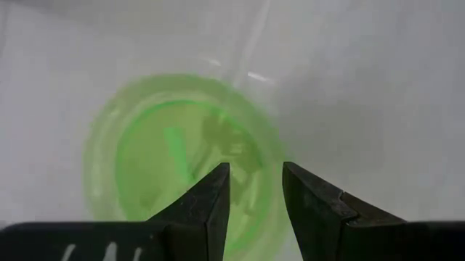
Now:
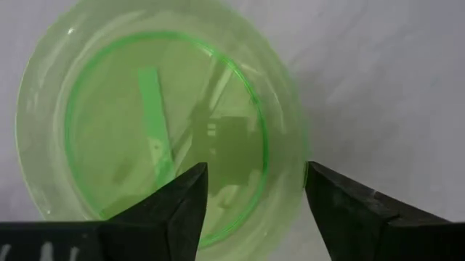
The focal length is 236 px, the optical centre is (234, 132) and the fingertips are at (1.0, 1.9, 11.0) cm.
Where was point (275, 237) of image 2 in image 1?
[276, 242]
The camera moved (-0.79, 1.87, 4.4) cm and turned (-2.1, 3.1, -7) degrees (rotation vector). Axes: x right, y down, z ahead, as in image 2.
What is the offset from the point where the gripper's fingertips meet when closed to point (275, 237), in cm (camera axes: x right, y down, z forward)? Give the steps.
Match in image 1: (276, 242)
Lens distortion: small
Corrected for the turn = (276, 242) rotated by (2.1, -3.1, 7) degrees = (250, 234)
Shift in x = 250 − 275 = -25 px
Pixels from centre = 250 − 234 = 16 px
Depth = (focal length × move right − pixels from centre × move ahead) / shift = (236 × (-0.79) − 16 × 4.4) / (-25) = (-186.44 − 70.4) / (-25) = -256.84 / (-25) = 10.3 cm
Right of the camera = (x − centre x) × depth / focal length = (275 − 234) × 10.3 / 236 = 1.8 cm
Down from the camera = (y − centre y) × depth / focal length = (237 − 132) × 10.3 / 236 = 4.6 cm
From the fingertips = (right, down, depth) − fingertips = (1.8, 4.6, 10.3) − (1.0, 1.9, 11.0) = (0.8, 2.7, -0.7) cm
Between the fingers? no
